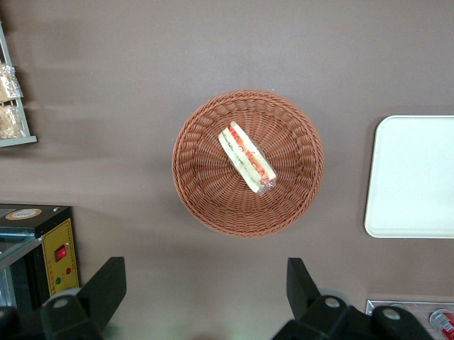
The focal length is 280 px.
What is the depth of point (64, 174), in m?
0.612
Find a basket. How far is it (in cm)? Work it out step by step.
Pixel: (195, 205)
Edge pixels: (172, 163), (323, 163)
Span in the image = 323 − 172 = 151 px
Physical span ≈ 29.2 cm
Distance from the camera = focal length × physical span / span in the image = 280 × 29.2 / 151 = 54.1 cm
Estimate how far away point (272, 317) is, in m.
0.680
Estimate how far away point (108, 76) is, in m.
0.556
